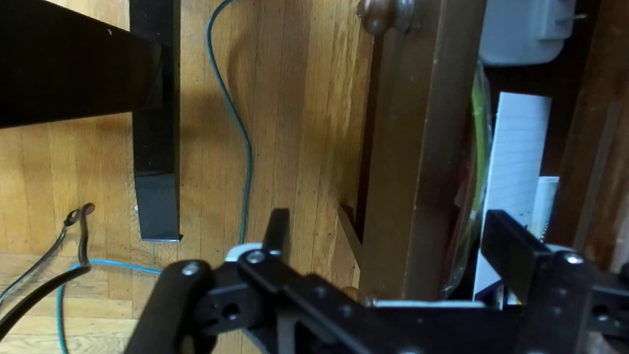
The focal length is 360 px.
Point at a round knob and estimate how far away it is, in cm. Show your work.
Position in the image: (381, 17)
Edge pixels: (360, 17), (413, 17)
Apparent span = 413 − 360 = 53 px
Real span ≈ 2.8 cm
Depth = focal length × real span / apparent span = 360 × 2.8 / 53 = 19.0 cm
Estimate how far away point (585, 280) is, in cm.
10.1
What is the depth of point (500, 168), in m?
0.211
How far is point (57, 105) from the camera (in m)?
0.319
